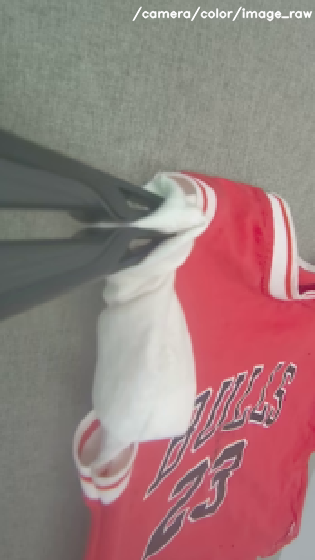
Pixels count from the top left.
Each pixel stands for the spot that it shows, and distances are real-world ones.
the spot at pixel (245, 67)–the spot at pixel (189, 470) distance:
287 mm
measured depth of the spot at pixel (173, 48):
155 mm
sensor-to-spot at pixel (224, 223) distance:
190 mm
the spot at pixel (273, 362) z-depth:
284 mm
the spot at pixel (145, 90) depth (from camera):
158 mm
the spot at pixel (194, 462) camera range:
269 mm
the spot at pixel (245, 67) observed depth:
176 mm
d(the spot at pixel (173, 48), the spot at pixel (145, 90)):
27 mm
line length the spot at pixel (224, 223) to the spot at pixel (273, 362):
151 mm
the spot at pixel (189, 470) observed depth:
270 mm
